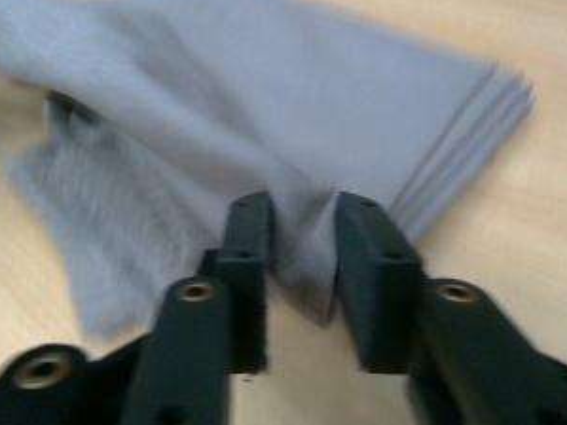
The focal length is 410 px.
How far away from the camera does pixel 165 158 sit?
16.9cm

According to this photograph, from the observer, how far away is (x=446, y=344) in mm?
60

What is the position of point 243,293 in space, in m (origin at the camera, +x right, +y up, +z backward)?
(-0.007, -0.015, -0.076)

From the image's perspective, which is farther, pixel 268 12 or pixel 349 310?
pixel 268 12

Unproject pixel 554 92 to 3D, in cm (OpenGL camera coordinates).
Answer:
(12.3, 5.5, -19.3)

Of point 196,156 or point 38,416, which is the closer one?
point 38,416

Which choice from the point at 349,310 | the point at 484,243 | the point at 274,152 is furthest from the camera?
the point at 274,152

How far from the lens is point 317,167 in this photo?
180mm

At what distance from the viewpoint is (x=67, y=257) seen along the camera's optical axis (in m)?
0.173

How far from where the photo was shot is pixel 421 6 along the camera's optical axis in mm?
246

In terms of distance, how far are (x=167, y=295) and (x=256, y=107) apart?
0.151m

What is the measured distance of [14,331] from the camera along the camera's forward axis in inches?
6.17

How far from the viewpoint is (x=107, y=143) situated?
0.207 meters

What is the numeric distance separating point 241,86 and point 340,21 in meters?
0.071

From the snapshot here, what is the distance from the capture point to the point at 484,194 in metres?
0.166

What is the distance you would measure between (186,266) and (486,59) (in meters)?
0.178

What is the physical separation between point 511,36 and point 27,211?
0.261m

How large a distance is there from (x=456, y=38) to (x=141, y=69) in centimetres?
16.5

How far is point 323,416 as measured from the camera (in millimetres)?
126

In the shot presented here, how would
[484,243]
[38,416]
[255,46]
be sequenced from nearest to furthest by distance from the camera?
1. [38,416]
2. [484,243]
3. [255,46]

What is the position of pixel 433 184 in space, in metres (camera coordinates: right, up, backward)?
(0.060, 0.011, -0.169)

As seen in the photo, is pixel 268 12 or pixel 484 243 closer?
pixel 484 243

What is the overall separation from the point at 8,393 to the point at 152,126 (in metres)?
0.123
